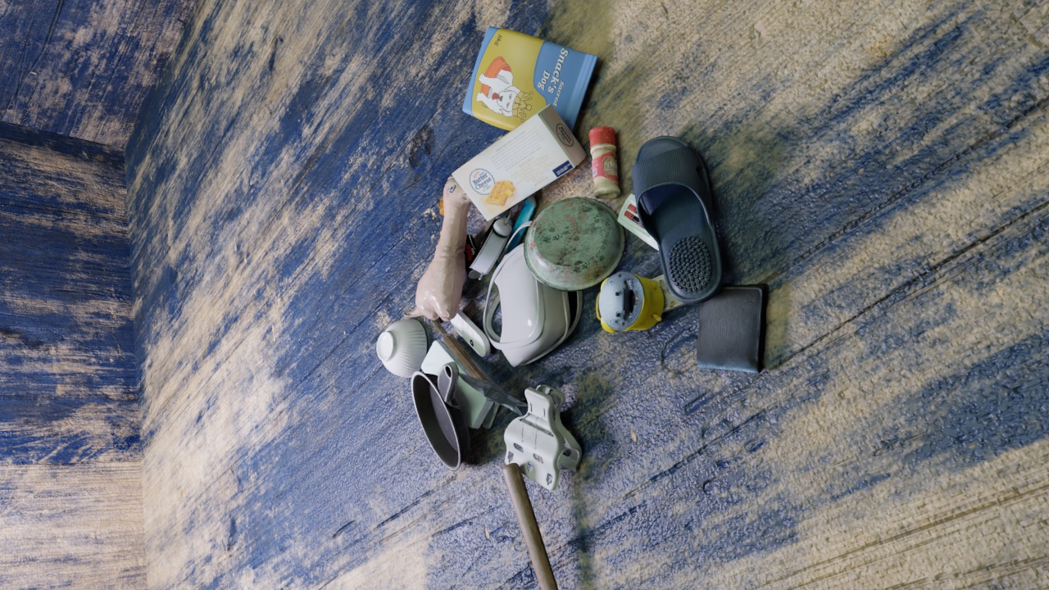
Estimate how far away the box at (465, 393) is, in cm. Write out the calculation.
Edge pixels: (427, 351), (491, 425)
True size ≈ 17.5 cm
Size in pixels = √((491 − 427)² + (425 − 351)²) = 98 px
Focal length ≈ 750 px
Distance from the camera = focal length × true size ÷ size in pixels = 750 × 17.5 ÷ 98 = 133.9 cm
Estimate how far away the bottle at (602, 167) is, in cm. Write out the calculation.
Edge pixels: (601, 126), (607, 199)
True size ≈ 11.2 cm
Size in pixels = √((607 − 601)² + (199 − 126)²) = 73 px
Distance from the camera = focal length × true size ÷ size in pixels = 750 × 11.2 ÷ 73 = 115.1 cm
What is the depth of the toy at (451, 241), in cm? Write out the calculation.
Edge pixels: (459, 185), (430, 320)
True size ≈ 25.2 cm
Size in pixels = √((459 − 430)² + (320 − 185)²) = 138 px
Distance from the camera = focal length × true size ÷ size in pixels = 750 × 25.2 ÷ 138 = 137.0 cm
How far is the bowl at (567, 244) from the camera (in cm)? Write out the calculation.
Edge pixels: (524, 244), (625, 244)
True size ≈ 15.2 cm
Size in pixels = 625 − 524 = 101 px
Distance from the camera = focal length × true size ÷ size in pixels = 750 × 15.2 ÷ 101 = 112.9 cm
